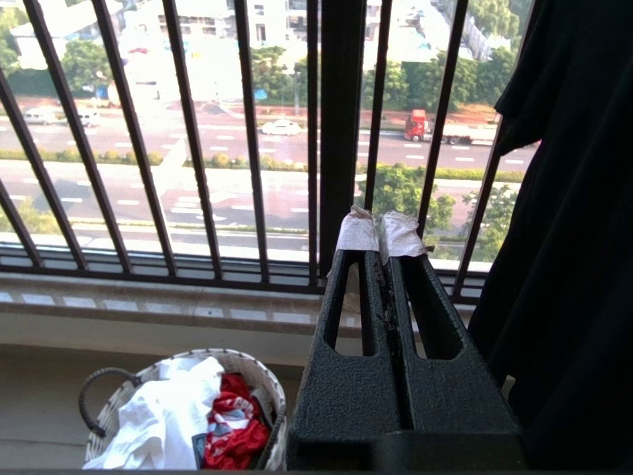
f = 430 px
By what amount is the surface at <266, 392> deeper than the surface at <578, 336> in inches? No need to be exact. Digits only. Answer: 9
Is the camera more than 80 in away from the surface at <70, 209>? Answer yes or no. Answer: No.
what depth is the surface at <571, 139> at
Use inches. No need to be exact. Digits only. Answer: 15
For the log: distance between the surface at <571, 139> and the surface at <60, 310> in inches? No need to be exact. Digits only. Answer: 53
